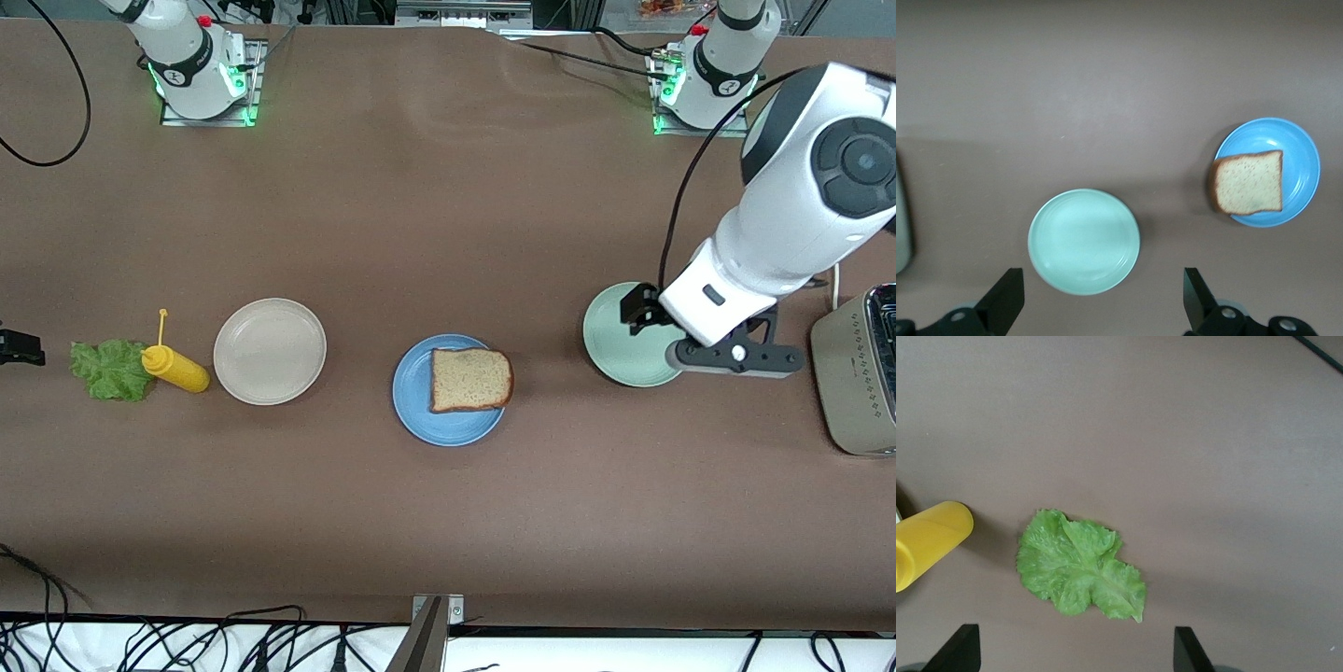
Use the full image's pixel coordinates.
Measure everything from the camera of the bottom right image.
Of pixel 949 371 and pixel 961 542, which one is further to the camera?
pixel 961 542

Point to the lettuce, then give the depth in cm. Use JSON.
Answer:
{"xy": [1081, 574], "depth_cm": 36.9}

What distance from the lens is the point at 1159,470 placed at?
363 millimetres

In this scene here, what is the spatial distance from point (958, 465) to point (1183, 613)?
0.31m

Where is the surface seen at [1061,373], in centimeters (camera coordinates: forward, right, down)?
(34.1, -5.9, -13.4)

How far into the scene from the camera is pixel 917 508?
0.36 meters

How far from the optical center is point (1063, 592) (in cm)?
37.2

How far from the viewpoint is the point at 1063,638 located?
0.40 meters

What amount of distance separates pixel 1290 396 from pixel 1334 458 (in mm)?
83

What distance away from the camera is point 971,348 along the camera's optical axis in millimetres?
333

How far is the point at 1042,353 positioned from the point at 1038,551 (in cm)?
20.9

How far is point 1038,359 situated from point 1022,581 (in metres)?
0.24

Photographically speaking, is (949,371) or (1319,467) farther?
(1319,467)

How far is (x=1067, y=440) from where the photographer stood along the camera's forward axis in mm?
354

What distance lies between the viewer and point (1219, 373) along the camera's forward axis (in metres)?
0.35

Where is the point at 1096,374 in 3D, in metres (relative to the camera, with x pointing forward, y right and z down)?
(0.342, -0.024, -0.133)

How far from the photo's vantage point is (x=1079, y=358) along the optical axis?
339 millimetres

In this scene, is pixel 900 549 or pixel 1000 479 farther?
pixel 1000 479
